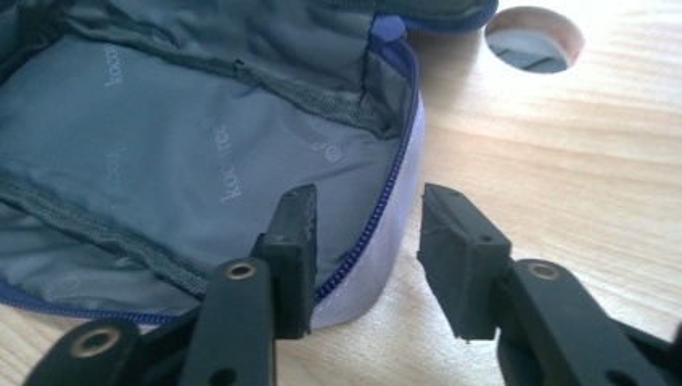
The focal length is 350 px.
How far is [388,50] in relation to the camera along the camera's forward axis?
0.461ft

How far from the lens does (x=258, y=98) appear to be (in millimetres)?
164

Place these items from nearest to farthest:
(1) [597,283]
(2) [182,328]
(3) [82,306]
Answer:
1. (2) [182,328]
2. (3) [82,306]
3. (1) [597,283]

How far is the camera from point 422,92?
170 millimetres

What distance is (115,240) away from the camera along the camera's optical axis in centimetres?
13.4

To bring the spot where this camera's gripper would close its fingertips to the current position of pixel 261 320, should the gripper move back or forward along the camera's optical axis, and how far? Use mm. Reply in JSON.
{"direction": "back", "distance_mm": 57}

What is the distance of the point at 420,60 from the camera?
179 millimetres

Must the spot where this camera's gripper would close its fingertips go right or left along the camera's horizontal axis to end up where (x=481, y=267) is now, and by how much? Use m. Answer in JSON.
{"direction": "right", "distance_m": 0.020}

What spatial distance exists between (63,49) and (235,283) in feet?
0.643

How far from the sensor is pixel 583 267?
130 mm

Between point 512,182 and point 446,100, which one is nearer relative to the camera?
point 512,182

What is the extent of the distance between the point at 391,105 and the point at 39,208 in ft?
0.502

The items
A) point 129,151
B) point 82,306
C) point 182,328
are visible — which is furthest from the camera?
point 129,151

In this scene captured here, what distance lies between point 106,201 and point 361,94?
118 millimetres

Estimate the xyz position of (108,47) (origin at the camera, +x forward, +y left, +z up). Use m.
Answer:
(0.181, 0.121, 0.076)

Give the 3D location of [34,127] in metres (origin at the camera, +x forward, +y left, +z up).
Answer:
(0.163, 0.143, 0.030)

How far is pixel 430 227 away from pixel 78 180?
150mm

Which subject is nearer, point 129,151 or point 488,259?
point 488,259

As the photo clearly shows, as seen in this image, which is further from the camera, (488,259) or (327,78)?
(327,78)

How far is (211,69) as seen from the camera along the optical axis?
17.3 centimetres

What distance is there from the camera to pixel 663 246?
0.431 feet

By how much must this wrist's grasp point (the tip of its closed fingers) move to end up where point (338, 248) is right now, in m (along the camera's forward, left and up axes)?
(0.006, 0.009, -0.012)

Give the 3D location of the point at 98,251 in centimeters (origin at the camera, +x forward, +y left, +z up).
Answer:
(13.8, 9.6, -2.3)

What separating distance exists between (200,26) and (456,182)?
0.145 metres

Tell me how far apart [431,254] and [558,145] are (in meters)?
0.100

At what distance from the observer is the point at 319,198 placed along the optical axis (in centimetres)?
14.2

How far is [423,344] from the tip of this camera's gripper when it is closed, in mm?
52
